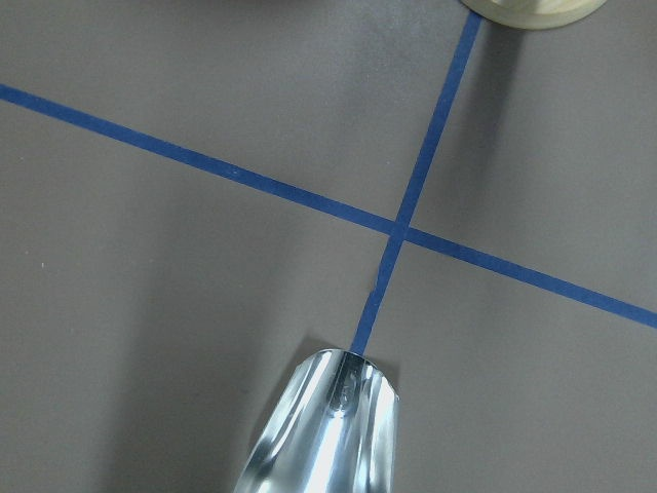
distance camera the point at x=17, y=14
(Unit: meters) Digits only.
0.316

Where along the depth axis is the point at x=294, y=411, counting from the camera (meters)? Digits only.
0.300

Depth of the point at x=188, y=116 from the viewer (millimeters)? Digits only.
319

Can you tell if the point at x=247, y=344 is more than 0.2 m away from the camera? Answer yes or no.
Yes.

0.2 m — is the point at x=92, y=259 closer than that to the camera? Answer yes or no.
No.

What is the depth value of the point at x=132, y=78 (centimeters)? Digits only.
31.8

